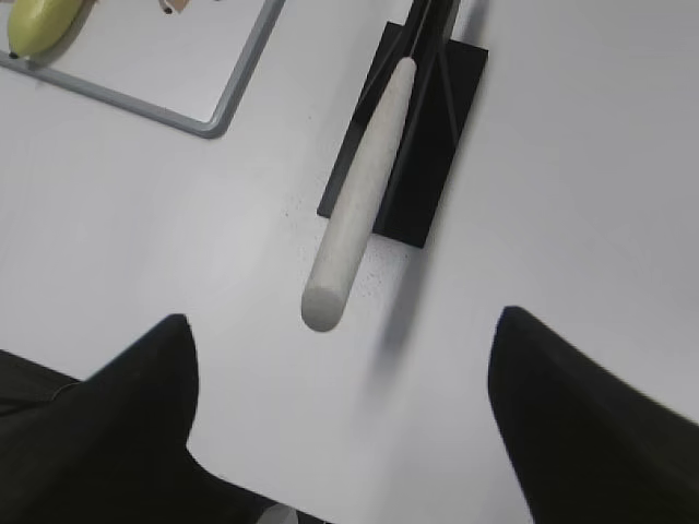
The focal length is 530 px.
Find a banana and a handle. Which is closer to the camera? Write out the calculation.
Banana: pixel (37, 24), depth ≈ 37.6 cm
Handle: pixel (343, 246), depth ≈ 21.8 cm
Depths: 21.8 < 37.6
Answer: handle
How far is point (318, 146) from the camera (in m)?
0.385
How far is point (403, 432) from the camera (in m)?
0.344
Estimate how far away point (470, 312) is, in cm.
35.8
